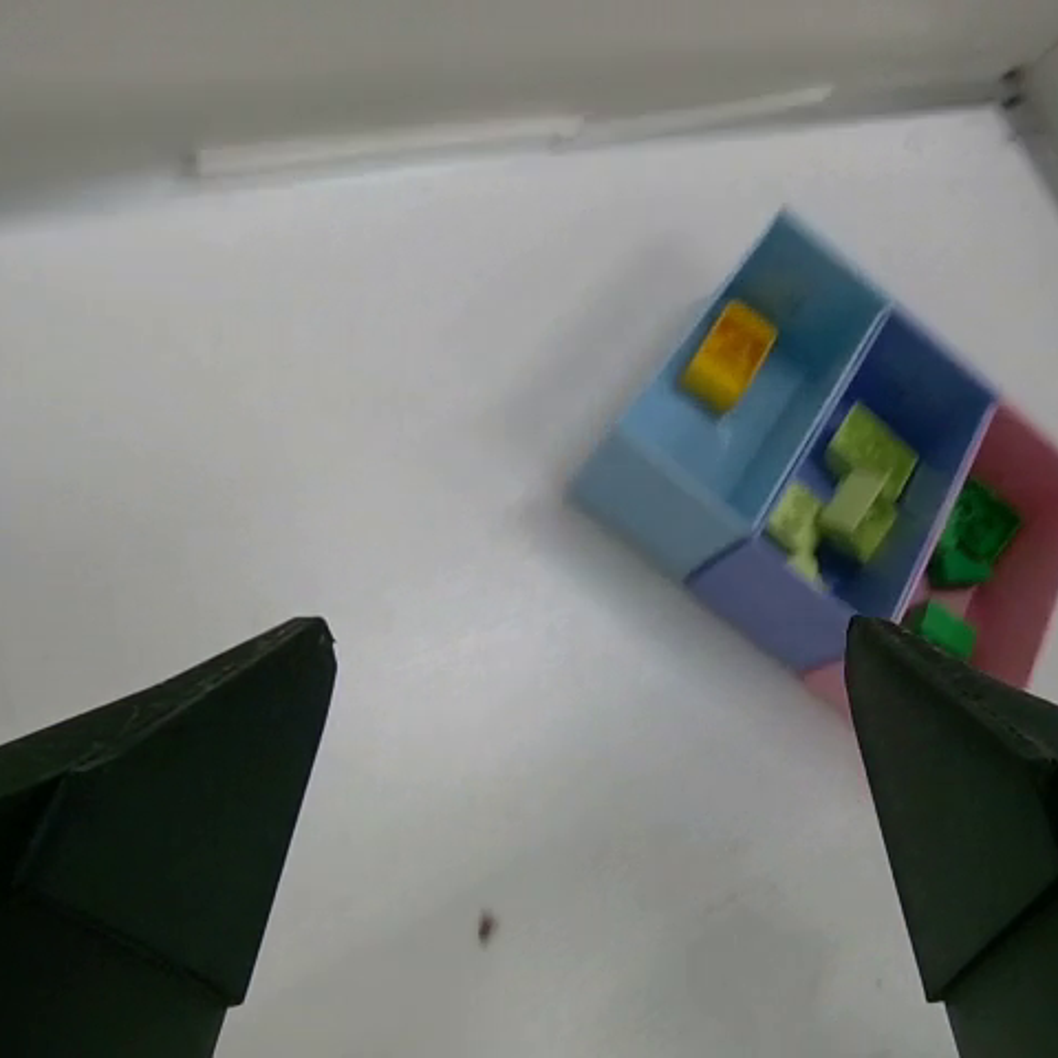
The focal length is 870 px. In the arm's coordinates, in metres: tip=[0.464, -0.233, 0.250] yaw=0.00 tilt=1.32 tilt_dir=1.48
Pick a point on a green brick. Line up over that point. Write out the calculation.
Green brick: at (862, 446)
Going straight down, the gripper lands at: (401, 798)
Error right in the picture ≈ 0.226 m
Error up in the picture ≈ 0.192 m
Picture right, in the arm's axes = (cos(yaw), sin(yaw)) = (cos(0.00), sin(0.00)) = (1.000, 0.000)
Picture up, in the arm's axes = (-sin(yaw), cos(yaw)) = (0.000, 1.000)
Move = error right · picture right + error up · picture up = 0.226 · (1.000, 0.000) + 0.192 · (0.000, 1.000) = (0.226, 0.192) m
Target = tip + move = (0.464, -0.233) + (0.226, 0.192) = (0.690, -0.041) m
Distance to move = √(0.226² + 0.192²) = 0.297 m
Already lined up (within 0.02 m)? 0.297 ≥ 0.02, so no
